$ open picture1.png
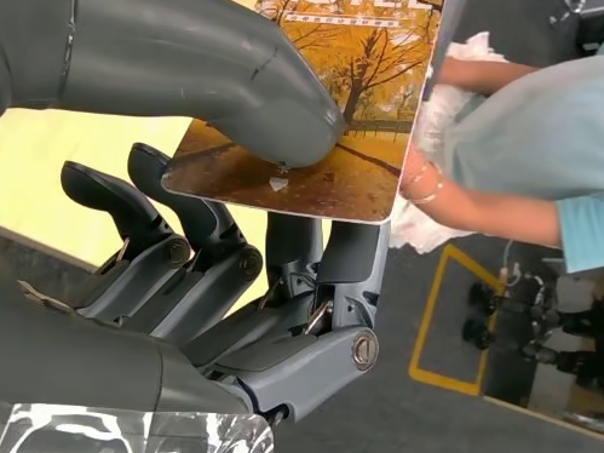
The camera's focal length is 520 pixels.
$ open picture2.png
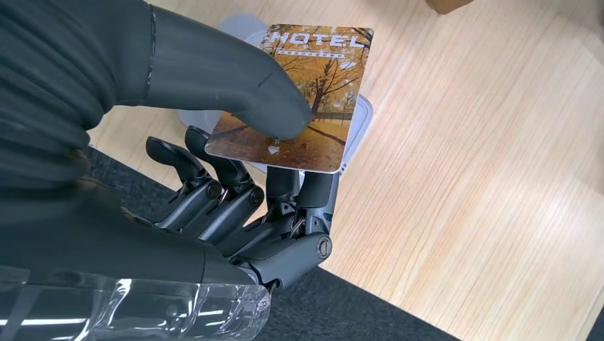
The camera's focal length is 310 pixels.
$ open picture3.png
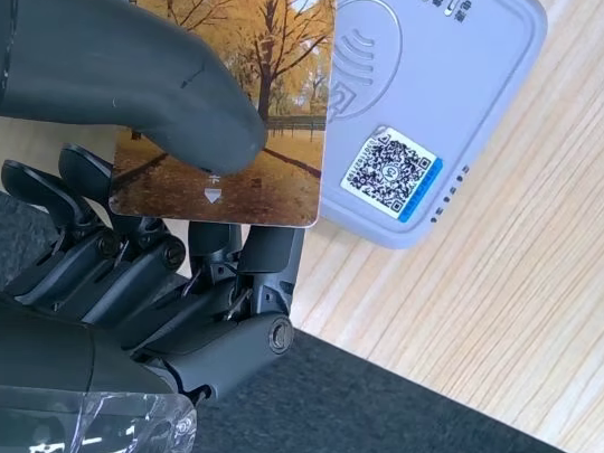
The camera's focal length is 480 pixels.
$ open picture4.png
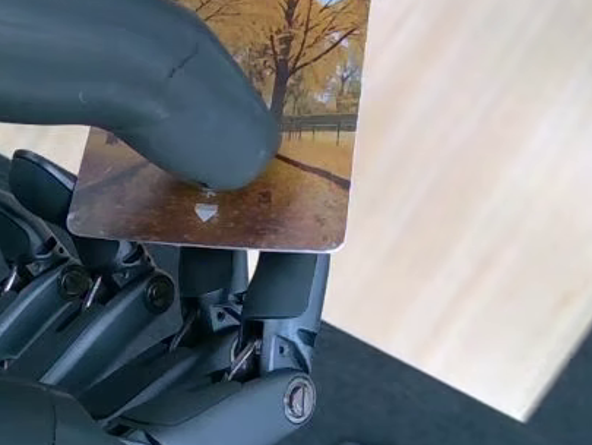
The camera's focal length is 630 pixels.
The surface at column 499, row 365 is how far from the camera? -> Looks like 46.2 cm.
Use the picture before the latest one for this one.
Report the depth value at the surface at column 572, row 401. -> Depth: 22.2 cm.
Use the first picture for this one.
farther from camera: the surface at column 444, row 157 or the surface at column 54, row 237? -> The farther one is the surface at column 444, row 157.
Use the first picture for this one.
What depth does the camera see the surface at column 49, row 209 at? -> 39.2 cm.
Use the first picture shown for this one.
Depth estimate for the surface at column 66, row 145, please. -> 39.7 cm or so.
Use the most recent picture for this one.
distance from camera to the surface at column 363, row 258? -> The camera is 38.0 cm from the surface at column 363, row 258.
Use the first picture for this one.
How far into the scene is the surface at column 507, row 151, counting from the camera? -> Somewhere near 84.3 cm.
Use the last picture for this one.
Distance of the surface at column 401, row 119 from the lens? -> The camera is 36.4 cm from the surface at column 401, row 119.
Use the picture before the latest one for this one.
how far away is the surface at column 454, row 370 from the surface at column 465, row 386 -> Estimated: 0.9 cm.
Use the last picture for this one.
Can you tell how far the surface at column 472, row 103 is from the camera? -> That's 38.3 cm.
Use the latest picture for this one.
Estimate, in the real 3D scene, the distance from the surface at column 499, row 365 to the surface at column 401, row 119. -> Roughly 20.8 cm in a straight line.
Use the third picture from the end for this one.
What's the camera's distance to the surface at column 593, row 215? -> The depth is 35.5 cm.
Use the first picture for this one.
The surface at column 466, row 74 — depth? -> Somewhere near 94.6 cm.
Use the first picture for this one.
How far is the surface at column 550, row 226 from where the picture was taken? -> 73.5 cm, roughly.
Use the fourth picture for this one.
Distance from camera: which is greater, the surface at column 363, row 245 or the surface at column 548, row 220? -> The surface at column 548, row 220 is deeper.
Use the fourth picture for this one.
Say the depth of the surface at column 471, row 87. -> Roughly 37.9 cm.
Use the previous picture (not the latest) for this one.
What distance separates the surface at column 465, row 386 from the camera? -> It's about 21.2 cm away.
